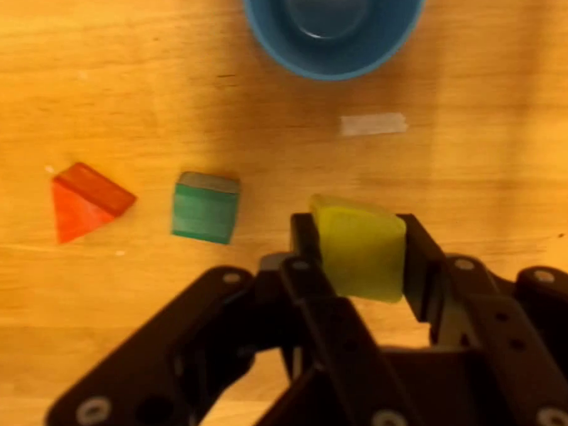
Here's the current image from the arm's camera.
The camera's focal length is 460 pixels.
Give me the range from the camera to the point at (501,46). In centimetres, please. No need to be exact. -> 29 centimetres
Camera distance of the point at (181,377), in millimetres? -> 93 millimetres
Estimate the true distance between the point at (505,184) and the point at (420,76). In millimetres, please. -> 98 millimetres
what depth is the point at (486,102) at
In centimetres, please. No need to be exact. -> 31 centimetres
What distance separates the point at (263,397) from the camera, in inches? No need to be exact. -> 16 inches
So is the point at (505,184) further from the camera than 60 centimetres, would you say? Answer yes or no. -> No
